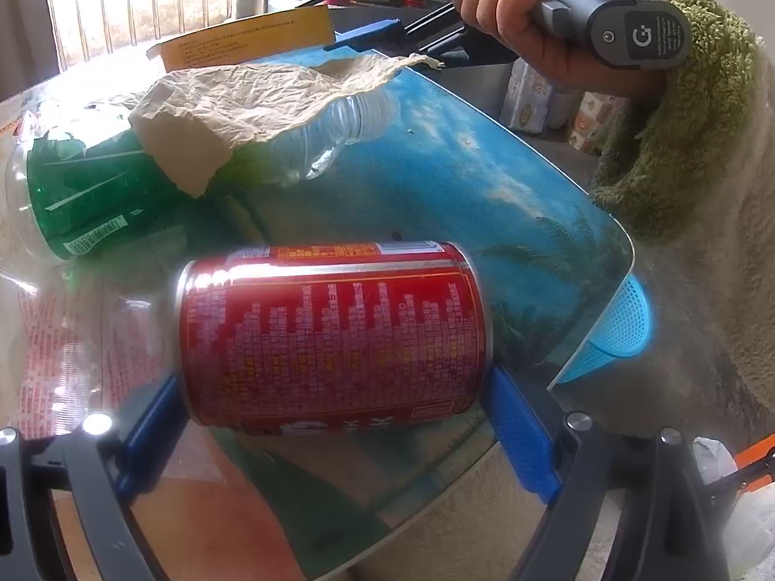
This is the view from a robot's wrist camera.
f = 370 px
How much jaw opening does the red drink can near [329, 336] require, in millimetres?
Roughly 56 mm

